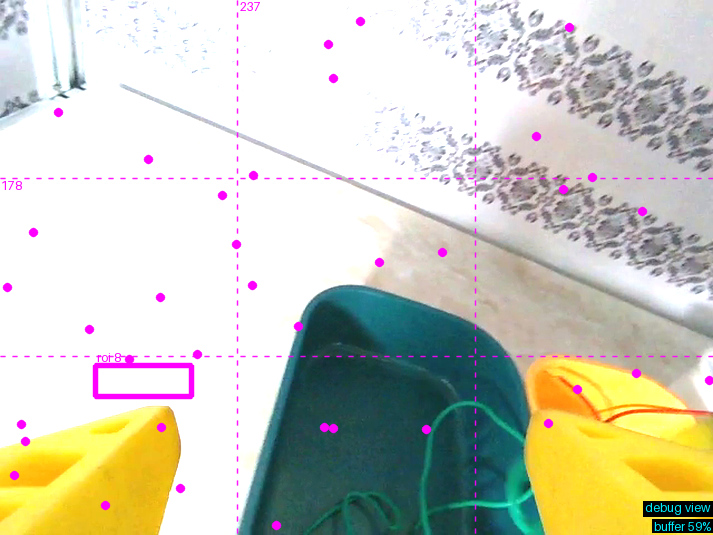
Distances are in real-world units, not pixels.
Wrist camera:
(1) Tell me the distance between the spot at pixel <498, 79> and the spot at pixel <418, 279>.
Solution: 225 millimeters.
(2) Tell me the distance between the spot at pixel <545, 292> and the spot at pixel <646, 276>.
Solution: 161 millimeters.
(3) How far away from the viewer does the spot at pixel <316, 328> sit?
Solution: 319 millimeters.
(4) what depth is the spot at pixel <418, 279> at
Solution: 454 millimeters.
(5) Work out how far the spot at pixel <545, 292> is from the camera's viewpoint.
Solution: 514 millimeters.
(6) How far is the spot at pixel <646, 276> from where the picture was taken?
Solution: 560 millimeters.
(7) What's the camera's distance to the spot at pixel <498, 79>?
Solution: 455 millimeters.
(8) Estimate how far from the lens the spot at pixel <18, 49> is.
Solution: 477 millimeters.
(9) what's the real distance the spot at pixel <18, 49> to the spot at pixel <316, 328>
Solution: 471 millimeters.
